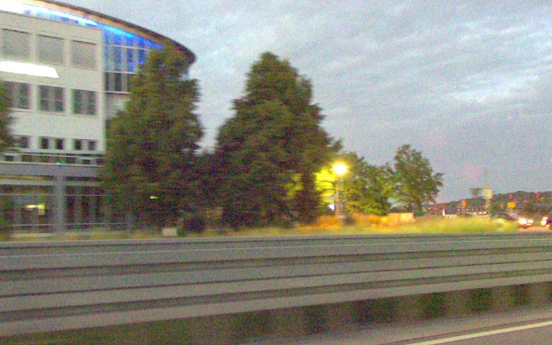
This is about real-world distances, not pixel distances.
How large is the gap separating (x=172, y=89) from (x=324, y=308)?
99.7 feet

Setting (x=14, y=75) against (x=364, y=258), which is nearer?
(x=364, y=258)

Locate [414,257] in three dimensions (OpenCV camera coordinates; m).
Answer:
(1.74, 1.05, 7.54)

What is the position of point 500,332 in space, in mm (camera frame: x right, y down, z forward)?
(2689, 1872, 7219)

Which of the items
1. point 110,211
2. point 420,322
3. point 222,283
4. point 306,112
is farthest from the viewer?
point 306,112

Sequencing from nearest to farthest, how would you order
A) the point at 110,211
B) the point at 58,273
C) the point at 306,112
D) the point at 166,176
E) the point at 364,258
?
the point at 58,273
the point at 364,258
the point at 166,176
the point at 110,211
the point at 306,112

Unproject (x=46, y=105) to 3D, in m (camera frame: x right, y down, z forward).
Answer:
(-17.10, -4.80, 41.87)

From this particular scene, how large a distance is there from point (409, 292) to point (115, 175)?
99.4ft

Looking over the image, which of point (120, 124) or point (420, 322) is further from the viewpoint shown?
point (120, 124)

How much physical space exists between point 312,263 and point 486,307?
403 centimetres

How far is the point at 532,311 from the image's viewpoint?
891cm

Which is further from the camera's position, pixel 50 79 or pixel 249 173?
pixel 50 79

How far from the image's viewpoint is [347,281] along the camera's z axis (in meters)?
6.65

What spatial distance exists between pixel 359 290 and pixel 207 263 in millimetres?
2046

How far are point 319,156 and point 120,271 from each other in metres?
32.4

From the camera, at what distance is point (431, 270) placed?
7.51 m

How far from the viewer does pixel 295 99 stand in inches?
1660

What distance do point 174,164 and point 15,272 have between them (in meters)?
30.1

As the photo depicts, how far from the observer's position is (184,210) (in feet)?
145

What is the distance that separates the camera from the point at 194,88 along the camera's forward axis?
3800 cm

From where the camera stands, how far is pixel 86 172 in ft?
125

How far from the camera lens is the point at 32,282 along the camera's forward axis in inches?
179

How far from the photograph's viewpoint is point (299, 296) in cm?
626
